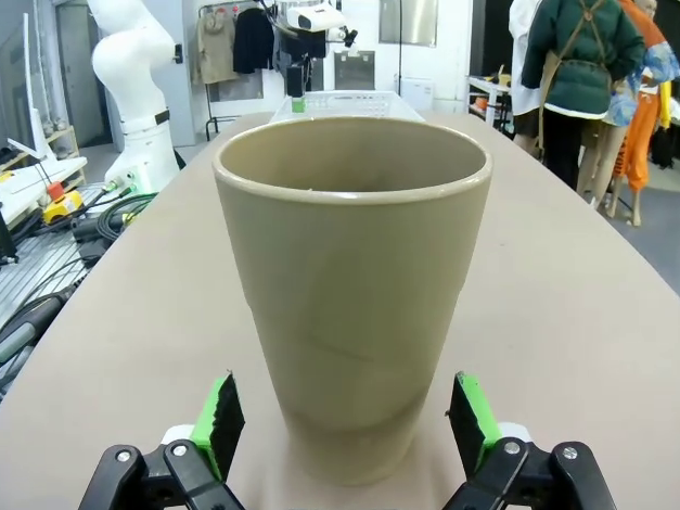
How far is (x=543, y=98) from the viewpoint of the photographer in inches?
63.26

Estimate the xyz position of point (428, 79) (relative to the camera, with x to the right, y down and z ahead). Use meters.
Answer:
(0.920, -1.832, 3.773)

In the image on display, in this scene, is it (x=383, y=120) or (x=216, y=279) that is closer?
(x=383, y=120)

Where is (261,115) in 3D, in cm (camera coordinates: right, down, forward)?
(-19.0, -34.2, 91.3)

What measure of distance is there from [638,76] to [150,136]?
7.182ft

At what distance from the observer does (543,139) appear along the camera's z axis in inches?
67.34

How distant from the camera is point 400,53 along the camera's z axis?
3.585 meters

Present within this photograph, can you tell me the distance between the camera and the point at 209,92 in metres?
3.763

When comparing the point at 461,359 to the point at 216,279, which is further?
the point at 216,279

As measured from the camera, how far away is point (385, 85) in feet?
12.259

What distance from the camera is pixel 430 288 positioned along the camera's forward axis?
0.355ft

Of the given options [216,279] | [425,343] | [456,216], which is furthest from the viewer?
[216,279]

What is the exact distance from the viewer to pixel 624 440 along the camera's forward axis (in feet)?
0.592

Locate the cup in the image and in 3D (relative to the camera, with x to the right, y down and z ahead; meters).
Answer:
(353, 278), at (0.003, 0.006, 0.098)

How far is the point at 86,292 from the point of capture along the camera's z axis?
0.317 m

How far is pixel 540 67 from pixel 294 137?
1.973m

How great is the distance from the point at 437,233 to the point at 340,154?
79 mm

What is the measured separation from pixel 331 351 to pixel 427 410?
0.430ft
